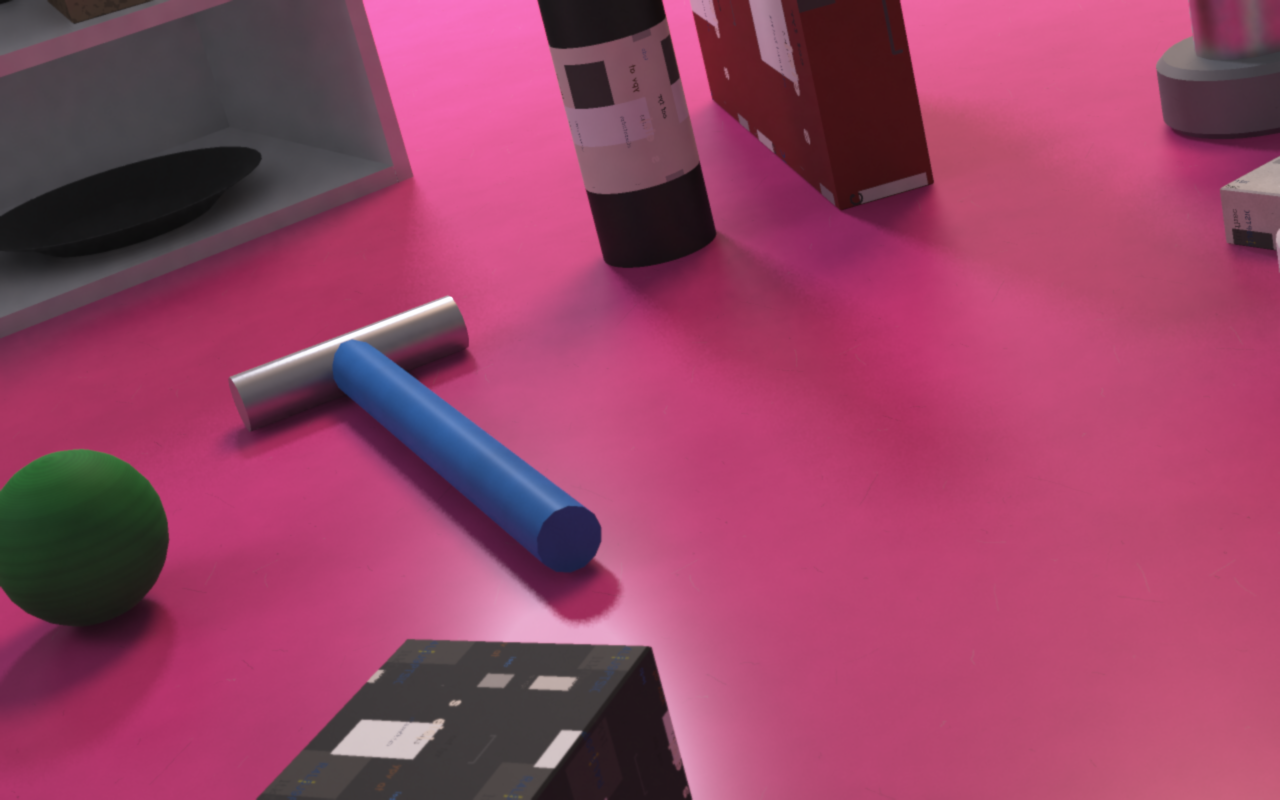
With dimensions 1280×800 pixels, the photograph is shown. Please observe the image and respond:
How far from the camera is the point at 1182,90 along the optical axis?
961 mm

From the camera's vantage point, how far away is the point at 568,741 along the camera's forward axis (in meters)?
0.463

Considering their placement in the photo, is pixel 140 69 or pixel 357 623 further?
pixel 140 69

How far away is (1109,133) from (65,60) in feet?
2.568

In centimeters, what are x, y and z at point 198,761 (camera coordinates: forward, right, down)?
(63.3, -14.2, 11.7)

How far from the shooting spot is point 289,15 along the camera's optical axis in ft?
4.284

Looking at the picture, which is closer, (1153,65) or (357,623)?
(357,623)

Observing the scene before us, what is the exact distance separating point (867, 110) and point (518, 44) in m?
0.657

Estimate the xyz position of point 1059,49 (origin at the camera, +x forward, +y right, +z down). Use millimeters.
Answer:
(1182, 253, -211)

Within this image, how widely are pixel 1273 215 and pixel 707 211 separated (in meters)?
0.297

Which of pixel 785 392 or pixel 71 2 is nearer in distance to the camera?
pixel 785 392

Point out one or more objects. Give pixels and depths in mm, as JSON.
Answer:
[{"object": "hammer", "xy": [425, 424], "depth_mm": 793}]

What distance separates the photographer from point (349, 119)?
1291mm

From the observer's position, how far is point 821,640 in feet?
2.002

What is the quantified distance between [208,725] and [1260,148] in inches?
22.39

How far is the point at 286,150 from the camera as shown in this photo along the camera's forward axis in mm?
1375

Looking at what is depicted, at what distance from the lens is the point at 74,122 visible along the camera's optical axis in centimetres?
143.3

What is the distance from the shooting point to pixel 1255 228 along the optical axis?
81.6 cm
